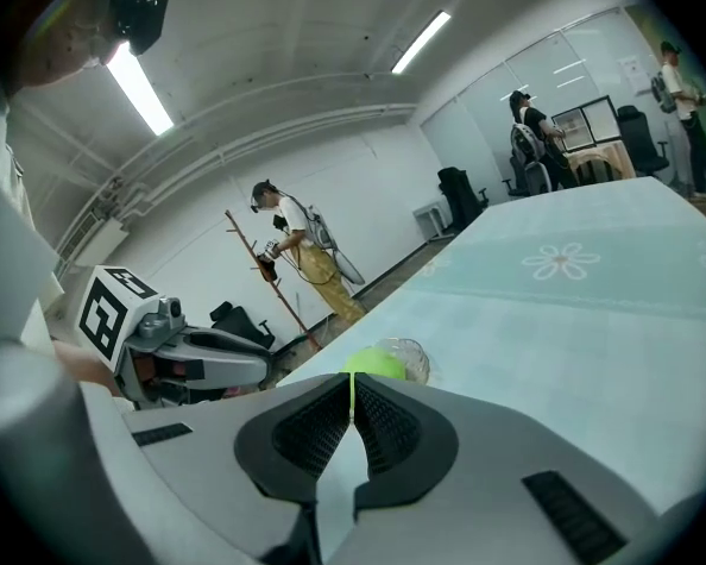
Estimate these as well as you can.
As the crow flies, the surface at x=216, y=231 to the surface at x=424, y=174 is 14.1 feet.
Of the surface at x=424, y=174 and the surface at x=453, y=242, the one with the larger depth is the surface at x=424, y=174.
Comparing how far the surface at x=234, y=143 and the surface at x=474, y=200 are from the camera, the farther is the surface at x=474, y=200.
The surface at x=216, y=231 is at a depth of 7.7 feet.
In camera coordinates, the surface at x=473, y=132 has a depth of 8.3 feet.
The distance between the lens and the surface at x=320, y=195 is 9.4 feet.
